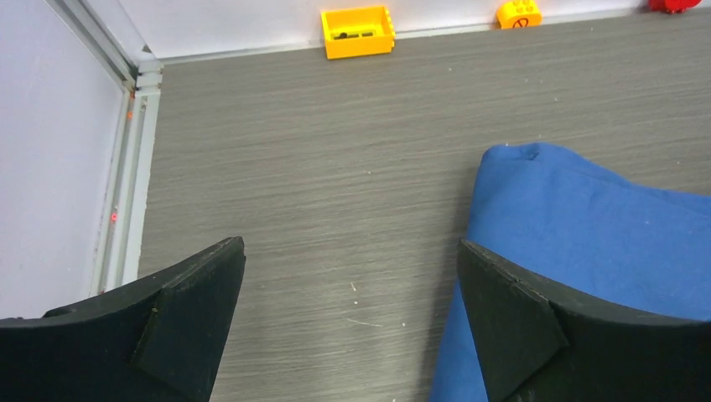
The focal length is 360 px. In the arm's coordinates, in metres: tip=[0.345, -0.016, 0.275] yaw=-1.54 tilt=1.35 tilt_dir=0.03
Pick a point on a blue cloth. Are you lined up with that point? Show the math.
Blue cloth: pixel (610, 234)
Spot straight below the gripper: (358, 333)
Offset right in the picture ≈ 0.233 m
Offset up in the picture ≈ 0.072 m
Picture right, in the arm's axes = (cos(yaw), sin(yaw)) = (cos(-1.54), sin(-1.54)) = (0.031, -1.000)
Picture up, in the arm's axes = (-sin(yaw), cos(yaw)) = (1.000, 0.031)
Move = offset right × picture right + offset up × picture up = 0.233 × (0.031, -1.000) + 0.072 × (1.000, 0.031) = (0.079, -0.231) m
New position = tip + move = (0.345, -0.016) + (0.079, -0.231) = (0.424, -0.247) m
Length of the move = √(0.079² + (-0.231)²) = 0.244 m
Lined up (within 0.02 m)? 0.244 ≥ 0.02, so no
